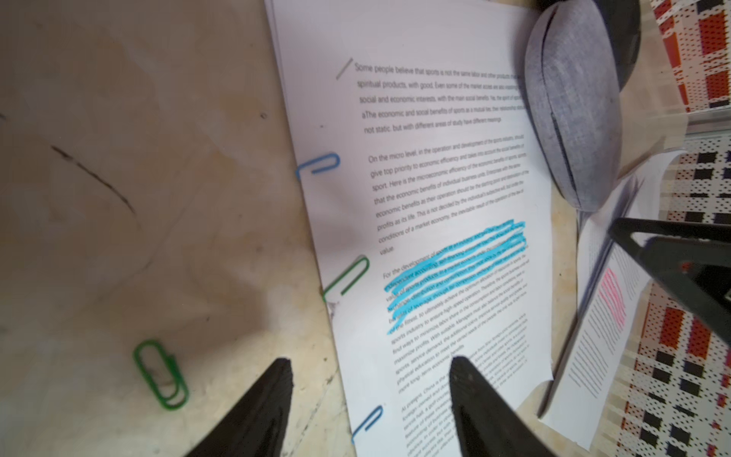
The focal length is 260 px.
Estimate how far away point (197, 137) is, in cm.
8.9
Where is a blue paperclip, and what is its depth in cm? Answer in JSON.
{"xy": [323, 157], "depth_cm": 11.4}
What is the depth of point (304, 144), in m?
0.109
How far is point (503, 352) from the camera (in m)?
0.213
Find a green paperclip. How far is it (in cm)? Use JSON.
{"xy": [168, 359], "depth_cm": 9.2}
